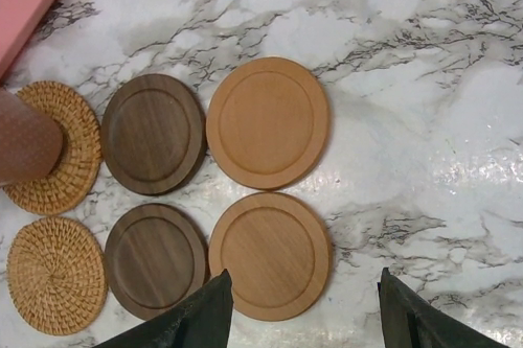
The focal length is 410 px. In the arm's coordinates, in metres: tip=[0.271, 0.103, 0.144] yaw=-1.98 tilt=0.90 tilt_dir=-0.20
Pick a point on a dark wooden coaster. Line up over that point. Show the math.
Dark wooden coaster: pixel (153, 139)
Spot straight below the gripper: (361, 261)
Error right in the picture ≈ -0.153 m
Error up in the picture ≈ 0.089 m
Picture right, in the arm's axes = (cos(yaw), sin(yaw)) = (cos(-1.98), sin(-1.98)) = (-0.398, -0.917)
Picture up, in the arm's axes = (-sin(yaw), cos(yaw)) = (0.917, -0.398)
Move = error right × picture right + error up × picture up = -0.153 × (-0.398, -0.917) + 0.089 × (0.917, -0.398) = (0.143, 0.105) m
Target = tip + move = (0.271, 0.103) + (0.143, 0.105) = (0.414, 0.208) m
Length of the move = √(0.143² + 0.105²) = 0.177 m
Already lined up (within 0.02 m)? 0.177 ≥ 0.02, so no
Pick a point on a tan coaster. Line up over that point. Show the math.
Tan coaster: pixel (271, 241)
Spot straight below the gripper: (361, 261)
Error right in the picture ≈ -0.062 m
Error up in the picture ≈ 0.014 m
Picture right, in the arm's axes = (cos(yaw), sin(yaw)) = (cos(-1.98), sin(-1.98)) = (-0.398, -0.917)
Picture up, in the arm's axes = (-sin(yaw), cos(yaw)) = (0.917, -0.398)
Move = error right × picture right + error up × picture up = -0.062 × (-0.398, -0.917) + 0.014 × (0.917, -0.398) = (0.038, 0.051) m
Target = tip + move = (0.271, 0.103) + (0.038, 0.051) = (0.309, 0.154) m
Length of the move = √(0.038² + 0.051²) = 0.064 m
Already lined up (within 0.02 m)? 0.064 ≥ 0.02, so no
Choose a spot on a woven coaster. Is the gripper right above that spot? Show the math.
Woven coaster: pixel (58, 285)
Spot straight below the gripper: (361, 261)
Error right in the picture ≈ -0.247 m
Error up in the picture ≈ -0.022 m
Picture right, in the arm's axes = (cos(yaw), sin(yaw)) = (cos(-1.98), sin(-1.98)) = (-0.398, -0.917)
Picture up, in the arm's axes = (-sin(yaw), cos(yaw)) = (0.917, -0.398)
Move = error right × picture right + error up × picture up = -0.247 × (-0.398, -0.917) + (-0.022) × (0.917, -0.398) = (0.078, 0.235) m
Target = tip + move = (0.271, 0.103) + (0.078, 0.235) = (0.349, 0.338) m
Length of the move = √(0.078² + 0.235²) = 0.248 m
Lined up (within 0.02 m)? 0.248 ≥ 0.02, so no
